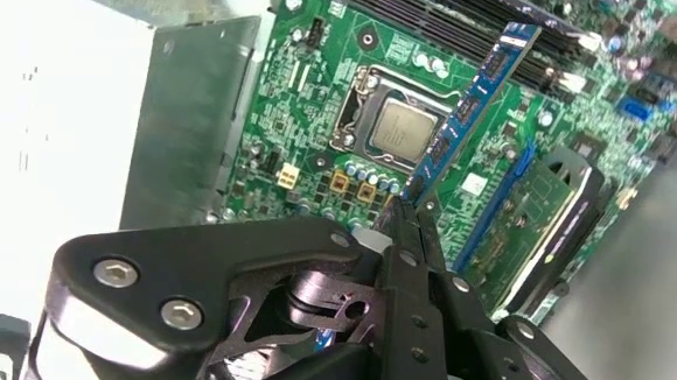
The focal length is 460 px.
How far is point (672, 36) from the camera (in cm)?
24.8
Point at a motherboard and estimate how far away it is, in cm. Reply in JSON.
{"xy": [371, 63], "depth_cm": 25.8}
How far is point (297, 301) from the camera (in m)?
0.113
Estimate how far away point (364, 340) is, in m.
0.102
